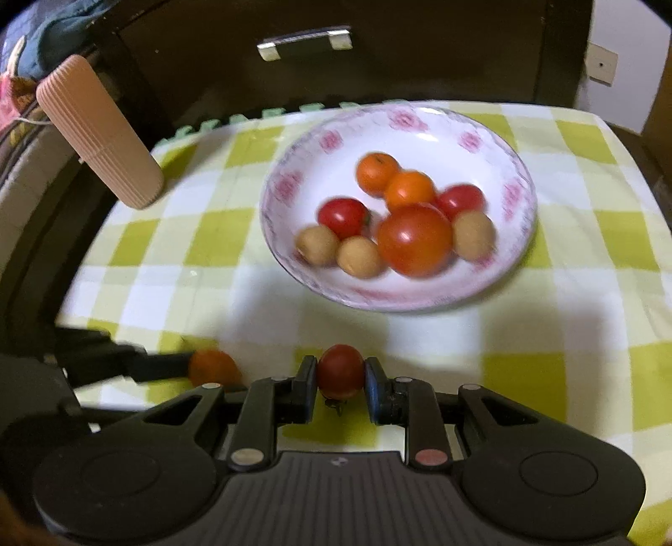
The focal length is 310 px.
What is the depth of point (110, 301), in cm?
23.4
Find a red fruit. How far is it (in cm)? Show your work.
Position in the image: (346, 216)
Opposite edges: (326, 202), (363, 230)
Size in the image = sqrt((363 - 326)**2 + (230 - 202)**2) = 46 px
Actual size ~ 2.9 cm
Distance from the camera = focal length * actual size / size in the image = 310 * 2.9 / 46 = 19.5 cm
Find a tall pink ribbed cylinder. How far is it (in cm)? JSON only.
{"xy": [136, 173], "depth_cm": 24.7}
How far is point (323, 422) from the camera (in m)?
0.165
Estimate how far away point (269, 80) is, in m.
0.273
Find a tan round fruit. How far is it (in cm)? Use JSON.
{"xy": [474, 234], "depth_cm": 15.8}
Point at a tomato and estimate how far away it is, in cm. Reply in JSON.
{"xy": [416, 235], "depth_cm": 15.6}
